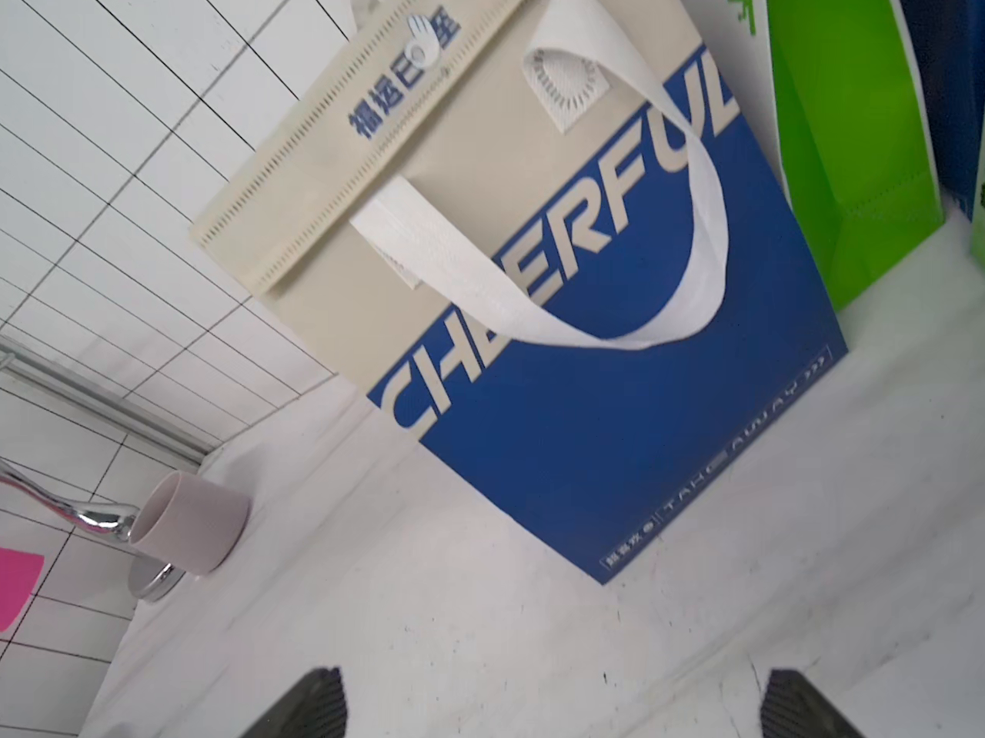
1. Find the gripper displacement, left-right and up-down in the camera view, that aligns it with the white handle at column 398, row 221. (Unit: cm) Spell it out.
Left six centimetres, then up six centimetres
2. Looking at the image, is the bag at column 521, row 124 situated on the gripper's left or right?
Left
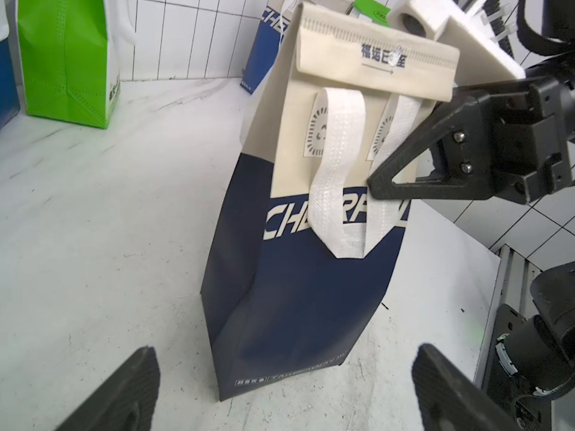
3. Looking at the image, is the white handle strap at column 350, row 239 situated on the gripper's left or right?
Right
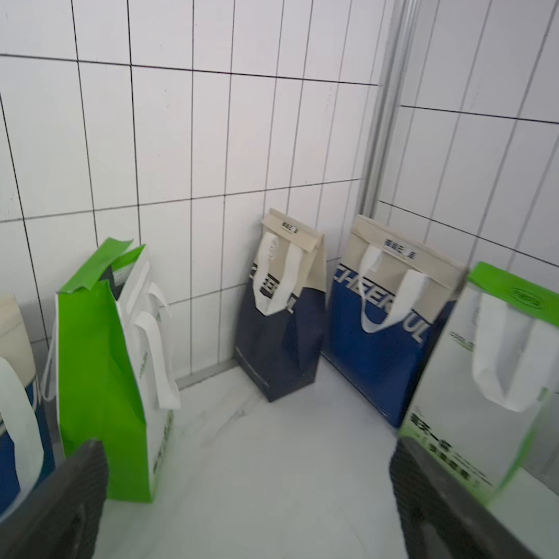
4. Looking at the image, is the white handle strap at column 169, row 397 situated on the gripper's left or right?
Left
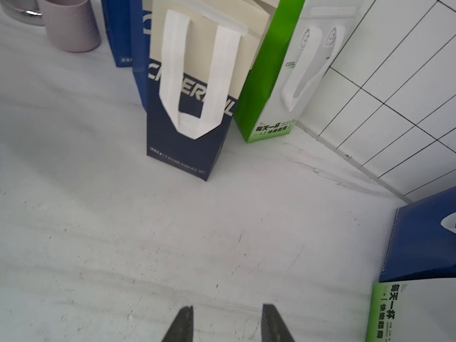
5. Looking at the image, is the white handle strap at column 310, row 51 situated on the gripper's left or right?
Right
